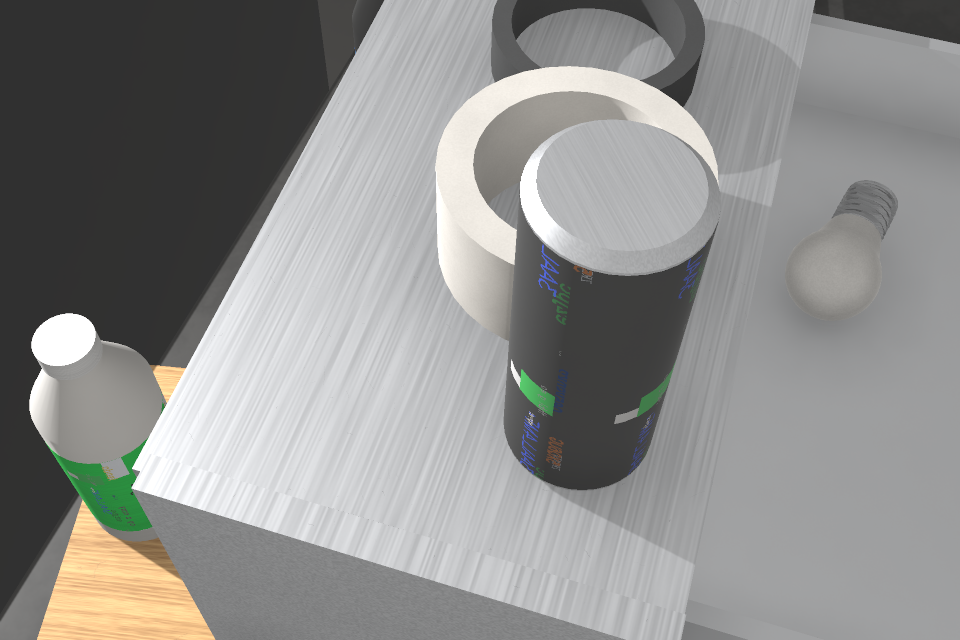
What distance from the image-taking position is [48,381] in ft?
1.800

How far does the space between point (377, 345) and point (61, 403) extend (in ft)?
0.699

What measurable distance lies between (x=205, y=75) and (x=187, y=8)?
0.333 ft

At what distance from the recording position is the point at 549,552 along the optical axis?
37.6 cm

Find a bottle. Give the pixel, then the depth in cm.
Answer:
(96, 417), 55.5 cm

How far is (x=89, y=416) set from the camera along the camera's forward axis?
553 millimetres

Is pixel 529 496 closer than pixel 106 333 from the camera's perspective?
Yes

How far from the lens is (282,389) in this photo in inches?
16.14

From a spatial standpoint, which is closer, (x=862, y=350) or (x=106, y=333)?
(x=862, y=350)

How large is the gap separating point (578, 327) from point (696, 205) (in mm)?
46

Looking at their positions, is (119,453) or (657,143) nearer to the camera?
(657,143)

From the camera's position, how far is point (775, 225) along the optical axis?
56.2 cm

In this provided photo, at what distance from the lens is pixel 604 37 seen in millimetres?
518

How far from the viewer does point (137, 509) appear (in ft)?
2.050

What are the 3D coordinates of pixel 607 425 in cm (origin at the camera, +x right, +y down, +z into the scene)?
(3.9, 3.3, 34.6)

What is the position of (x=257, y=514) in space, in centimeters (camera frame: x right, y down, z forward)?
(-7.6, 6.6, 38.2)

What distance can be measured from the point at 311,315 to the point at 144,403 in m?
0.184

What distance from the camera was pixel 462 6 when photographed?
1.733ft
